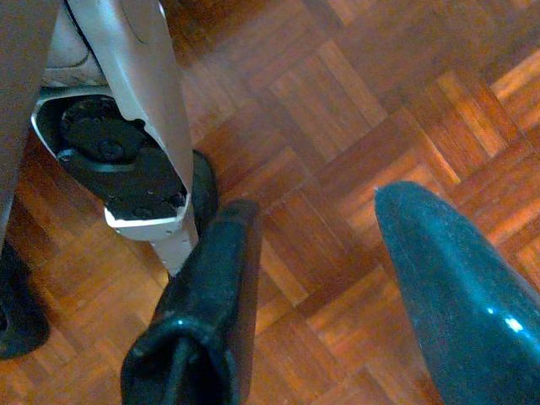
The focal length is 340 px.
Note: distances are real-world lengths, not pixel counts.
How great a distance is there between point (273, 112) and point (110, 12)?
0.398m

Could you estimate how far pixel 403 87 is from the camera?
22.07 inches

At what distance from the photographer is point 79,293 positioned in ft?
1.946

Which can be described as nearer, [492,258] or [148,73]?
[492,258]

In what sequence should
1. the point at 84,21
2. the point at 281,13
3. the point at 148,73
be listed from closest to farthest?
the point at 84,21
the point at 148,73
the point at 281,13

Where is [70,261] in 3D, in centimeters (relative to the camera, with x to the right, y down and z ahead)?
(-34.3, 10.7, 58.4)

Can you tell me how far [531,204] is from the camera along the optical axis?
1.941ft

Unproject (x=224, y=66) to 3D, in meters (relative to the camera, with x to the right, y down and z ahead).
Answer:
(-0.070, -0.207, 0.532)

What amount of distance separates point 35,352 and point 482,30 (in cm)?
94.4

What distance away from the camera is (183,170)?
249 millimetres

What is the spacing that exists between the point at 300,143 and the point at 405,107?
18.4cm

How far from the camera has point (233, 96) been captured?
1.768 ft

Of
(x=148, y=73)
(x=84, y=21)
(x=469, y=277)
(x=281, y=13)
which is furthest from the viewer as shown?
(x=281, y=13)

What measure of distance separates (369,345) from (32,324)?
584 mm

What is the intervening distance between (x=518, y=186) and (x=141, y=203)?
2.036 feet

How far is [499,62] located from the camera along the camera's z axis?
568 millimetres

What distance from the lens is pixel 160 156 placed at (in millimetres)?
227

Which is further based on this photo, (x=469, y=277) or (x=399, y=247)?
(x=399, y=247)

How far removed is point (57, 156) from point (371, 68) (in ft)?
1.600

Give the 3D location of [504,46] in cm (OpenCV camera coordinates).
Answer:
(39.1, -25.4, 56.7)

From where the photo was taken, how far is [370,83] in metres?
0.556

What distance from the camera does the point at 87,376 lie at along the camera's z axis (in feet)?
2.010

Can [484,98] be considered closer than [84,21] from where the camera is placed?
No
